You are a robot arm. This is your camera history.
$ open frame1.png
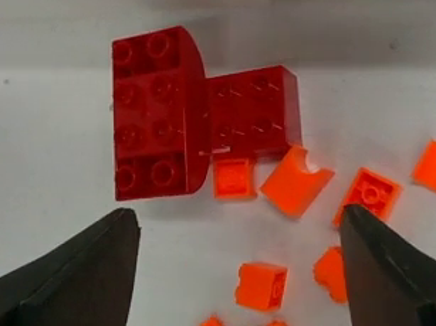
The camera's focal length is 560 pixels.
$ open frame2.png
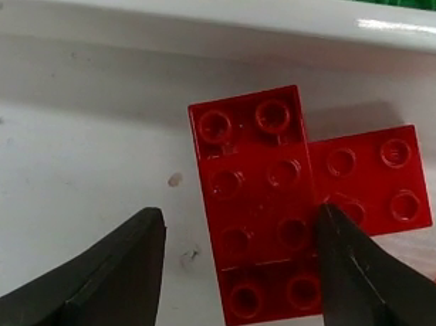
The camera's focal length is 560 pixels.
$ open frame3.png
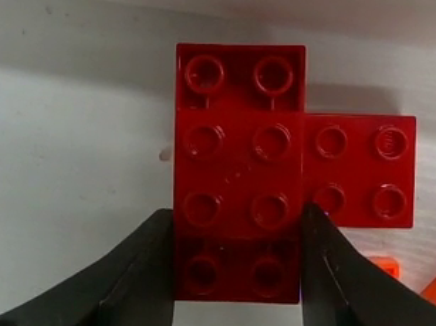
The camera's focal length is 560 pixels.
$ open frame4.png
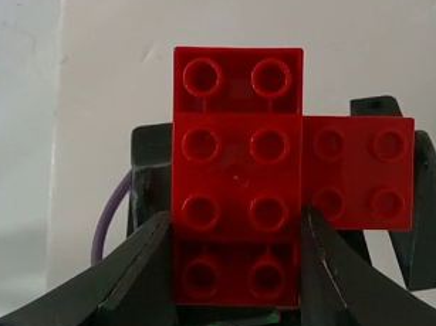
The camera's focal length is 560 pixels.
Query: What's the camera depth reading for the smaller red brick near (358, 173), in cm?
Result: 14.3 centimetres.
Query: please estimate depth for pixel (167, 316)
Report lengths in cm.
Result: 12.6 centimetres.
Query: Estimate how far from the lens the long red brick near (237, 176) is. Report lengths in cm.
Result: 13.1 centimetres.
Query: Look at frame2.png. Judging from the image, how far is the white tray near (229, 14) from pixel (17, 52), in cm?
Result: 13.5 centimetres.
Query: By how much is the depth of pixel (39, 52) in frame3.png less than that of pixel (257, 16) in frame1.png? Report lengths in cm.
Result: 5.8 centimetres.
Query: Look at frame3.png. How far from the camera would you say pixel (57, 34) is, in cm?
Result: 17.7 centimetres.
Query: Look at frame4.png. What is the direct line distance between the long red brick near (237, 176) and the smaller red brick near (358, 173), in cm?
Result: 3.4 centimetres.
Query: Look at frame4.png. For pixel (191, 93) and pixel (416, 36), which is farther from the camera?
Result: Pixel (416, 36).
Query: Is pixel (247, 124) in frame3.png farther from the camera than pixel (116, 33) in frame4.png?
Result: Nope.
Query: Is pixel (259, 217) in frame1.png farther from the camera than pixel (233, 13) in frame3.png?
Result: Yep.
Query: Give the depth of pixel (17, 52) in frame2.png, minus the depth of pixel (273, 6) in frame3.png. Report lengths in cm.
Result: 7.9 centimetres.
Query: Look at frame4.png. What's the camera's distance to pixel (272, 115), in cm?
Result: 13.0 centimetres.
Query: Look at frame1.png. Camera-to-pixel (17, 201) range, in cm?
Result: 28.4 centimetres.
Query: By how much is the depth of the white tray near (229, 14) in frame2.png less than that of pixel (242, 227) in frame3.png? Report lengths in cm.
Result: 3.4 centimetres.
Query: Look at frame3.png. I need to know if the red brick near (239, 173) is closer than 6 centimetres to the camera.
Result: Nope.
